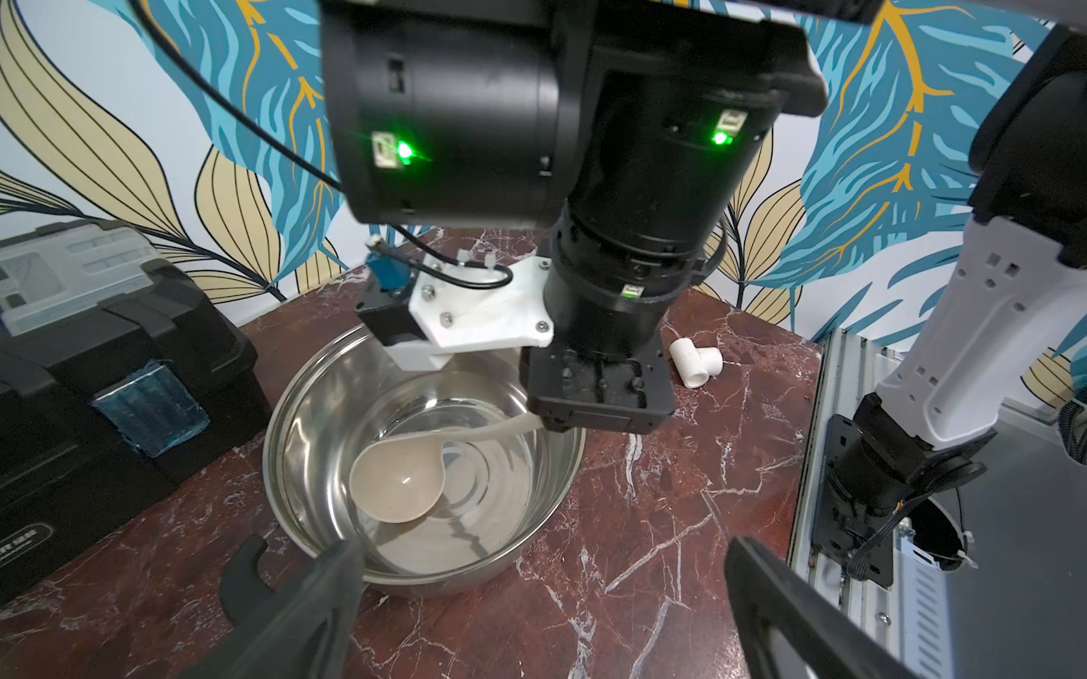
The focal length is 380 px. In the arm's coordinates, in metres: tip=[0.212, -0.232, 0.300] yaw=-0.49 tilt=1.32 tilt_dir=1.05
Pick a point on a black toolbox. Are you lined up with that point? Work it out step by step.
Black toolbox: pixel (122, 355)
Where the gripper would land if lowered straight down: below the picture
Offset right in the picture ≈ -0.308 m
Offset up in the picture ≈ 0.171 m
Picture right, in the arm's axes = (cos(yaw), sin(yaw)) = (cos(-0.49), sin(-0.49)) = (0.882, -0.471)
Picture up, in the arm's axes = (-sin(yaw), cos(yaw)) = (0.471, 0.882)
Move = offset right · picture right + offset up · picture up = -0.308 · (0.882, -0.471) + 0.171 · (0.471, 0.882) = (-0.191, 0.296) m
Target = tip + move = (0.212, -0.232) + (-0.191, 0.296) = (0.021, 0.064) m
Length of the move = √((-0.191)² + 0.296²) = 0.352 m
Lined up (within 0.02 m)? 0.352 ≥ 0.02, so no
